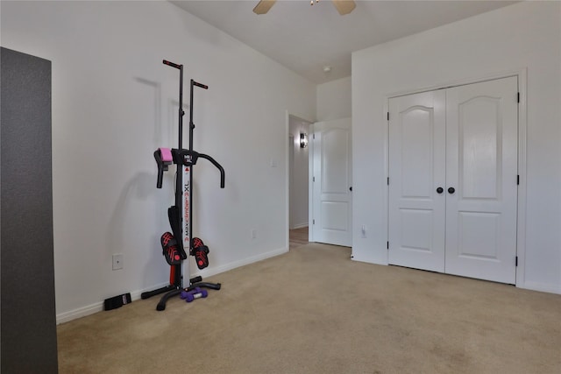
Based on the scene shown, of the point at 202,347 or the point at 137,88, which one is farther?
the point at 137,88

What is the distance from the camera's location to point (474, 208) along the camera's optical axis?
2904 mm

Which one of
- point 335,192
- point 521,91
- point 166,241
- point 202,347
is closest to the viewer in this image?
point 202,347

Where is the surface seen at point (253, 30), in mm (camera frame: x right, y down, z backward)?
(-296, -1737, -3107)

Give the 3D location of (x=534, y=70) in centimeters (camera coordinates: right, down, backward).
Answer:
(236, -108, -261)

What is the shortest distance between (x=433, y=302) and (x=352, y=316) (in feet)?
2.52

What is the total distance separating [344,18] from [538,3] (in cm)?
173

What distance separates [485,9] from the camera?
2748mm

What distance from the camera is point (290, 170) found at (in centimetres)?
661

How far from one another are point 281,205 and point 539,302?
9.18 ft

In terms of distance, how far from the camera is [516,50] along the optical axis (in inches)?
106

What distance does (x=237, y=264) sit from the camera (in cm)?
329

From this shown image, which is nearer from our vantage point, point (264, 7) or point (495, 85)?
point (264, 7)

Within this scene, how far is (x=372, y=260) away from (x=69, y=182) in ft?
10.5

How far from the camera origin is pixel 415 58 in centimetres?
323

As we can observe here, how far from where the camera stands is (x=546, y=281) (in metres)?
2.56

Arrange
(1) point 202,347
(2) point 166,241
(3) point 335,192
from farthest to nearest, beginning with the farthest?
1. (3) point 335,192
2. (2) point 166,241
3. (1) point 202,347

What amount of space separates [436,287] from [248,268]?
6.36ft

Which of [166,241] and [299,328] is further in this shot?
[166,241]

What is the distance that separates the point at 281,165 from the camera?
401 cm

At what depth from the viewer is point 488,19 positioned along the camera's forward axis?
280cm

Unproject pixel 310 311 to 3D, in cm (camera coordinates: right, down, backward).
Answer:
(23, 94, -212)

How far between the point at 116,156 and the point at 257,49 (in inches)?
88.2
